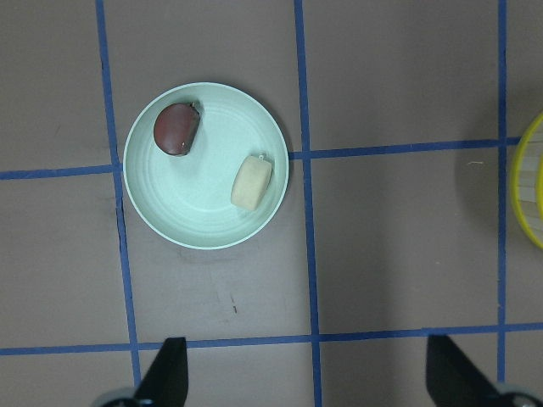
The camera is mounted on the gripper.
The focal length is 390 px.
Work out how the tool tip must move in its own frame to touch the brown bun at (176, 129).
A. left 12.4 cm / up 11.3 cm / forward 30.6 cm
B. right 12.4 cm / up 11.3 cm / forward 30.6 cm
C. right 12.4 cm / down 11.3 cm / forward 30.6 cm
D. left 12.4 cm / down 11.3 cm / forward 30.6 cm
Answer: A
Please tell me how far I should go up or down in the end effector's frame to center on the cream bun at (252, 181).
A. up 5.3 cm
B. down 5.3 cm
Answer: A
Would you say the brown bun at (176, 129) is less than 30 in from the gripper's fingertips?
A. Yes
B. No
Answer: A
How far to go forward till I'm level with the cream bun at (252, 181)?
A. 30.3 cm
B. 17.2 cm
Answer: A
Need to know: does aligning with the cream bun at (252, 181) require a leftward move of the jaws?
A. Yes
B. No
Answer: A
